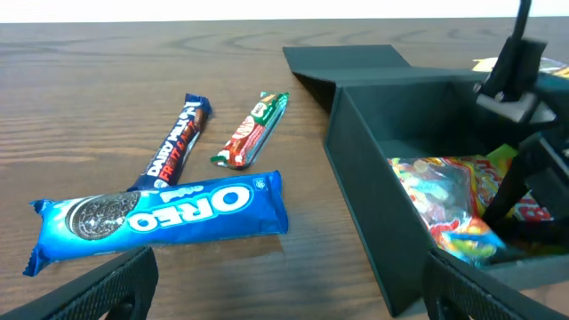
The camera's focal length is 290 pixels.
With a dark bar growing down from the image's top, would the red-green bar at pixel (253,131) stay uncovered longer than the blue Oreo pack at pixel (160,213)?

no

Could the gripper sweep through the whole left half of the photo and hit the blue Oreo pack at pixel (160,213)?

yes

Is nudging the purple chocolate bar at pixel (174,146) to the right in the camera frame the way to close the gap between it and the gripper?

yes

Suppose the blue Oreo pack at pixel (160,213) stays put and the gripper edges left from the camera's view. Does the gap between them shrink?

yes

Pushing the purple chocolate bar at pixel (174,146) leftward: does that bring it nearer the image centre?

no

